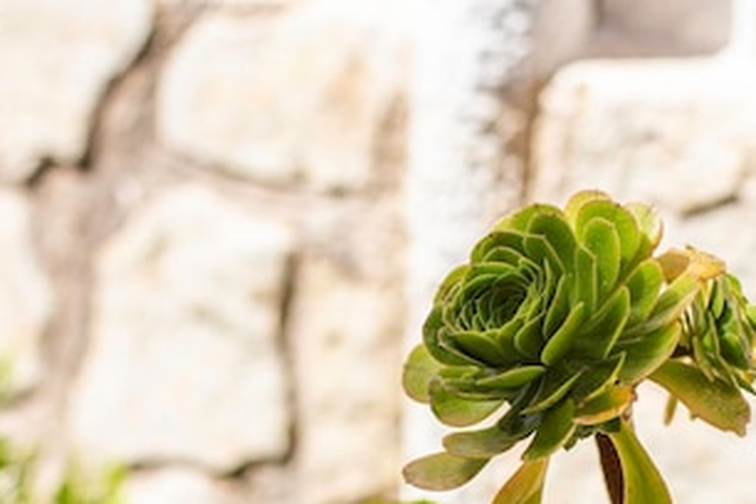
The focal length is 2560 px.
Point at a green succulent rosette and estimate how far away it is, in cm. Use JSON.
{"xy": [564, 357], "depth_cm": 104.9}
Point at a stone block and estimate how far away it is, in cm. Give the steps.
Position in the image: (186, 339)
Edge pixels: (166, 460), (211, 191)
Size in the image = sqrt((211 - 166)^2 + (460 - 191)^2) = 273 px
Real size: about 22.1 cm
Depth = focal length * real size / size in the image = 2560 * 22.1 / 273 = 207.2 cm
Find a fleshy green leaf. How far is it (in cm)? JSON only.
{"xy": [641, 497], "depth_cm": 109.5}
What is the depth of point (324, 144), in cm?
195.9
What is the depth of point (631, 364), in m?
1.045
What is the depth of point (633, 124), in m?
1.702
